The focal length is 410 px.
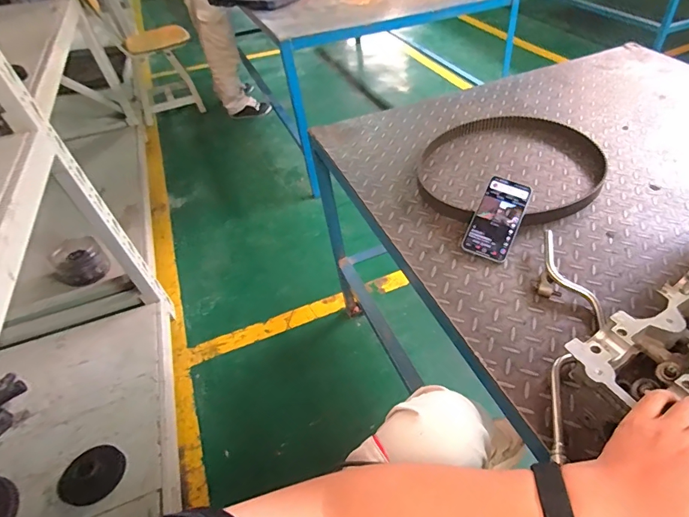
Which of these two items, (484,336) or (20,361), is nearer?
(484,336)

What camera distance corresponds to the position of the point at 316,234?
67.58 inches

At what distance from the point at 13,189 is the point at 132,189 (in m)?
1.126

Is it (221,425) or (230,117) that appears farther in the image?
(230,117)

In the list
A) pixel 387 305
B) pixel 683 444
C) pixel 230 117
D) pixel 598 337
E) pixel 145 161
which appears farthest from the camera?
pixel 230 117

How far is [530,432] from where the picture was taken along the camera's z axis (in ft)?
1.484

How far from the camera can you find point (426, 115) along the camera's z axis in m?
0.968

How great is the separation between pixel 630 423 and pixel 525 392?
175mm

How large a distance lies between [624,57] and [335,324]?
1.156 meters

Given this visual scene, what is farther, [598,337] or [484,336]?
[484,336]

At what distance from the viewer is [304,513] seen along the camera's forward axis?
0.328m

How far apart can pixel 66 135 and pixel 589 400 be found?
240.0cm

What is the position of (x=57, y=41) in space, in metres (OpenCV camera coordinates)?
(-0.911, -0.697, 1.517)

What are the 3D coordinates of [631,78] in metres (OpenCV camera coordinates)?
(0.732, -0.459, 0.979)

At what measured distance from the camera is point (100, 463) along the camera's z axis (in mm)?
1011

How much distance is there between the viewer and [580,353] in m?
0.379

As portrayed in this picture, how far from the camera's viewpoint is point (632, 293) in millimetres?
571

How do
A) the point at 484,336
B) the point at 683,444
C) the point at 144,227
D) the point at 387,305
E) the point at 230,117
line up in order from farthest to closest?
the point at 230,117, the point at 144,227, the point at 387,305, the point at 484,336, the point at 683,444

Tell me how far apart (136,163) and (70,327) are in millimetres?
997

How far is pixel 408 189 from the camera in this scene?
2.621ft

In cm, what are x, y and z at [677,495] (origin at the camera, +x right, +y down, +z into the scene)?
(24.4, 17.4, 26.4)

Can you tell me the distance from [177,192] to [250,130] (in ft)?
1.852

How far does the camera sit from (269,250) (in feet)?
5.635
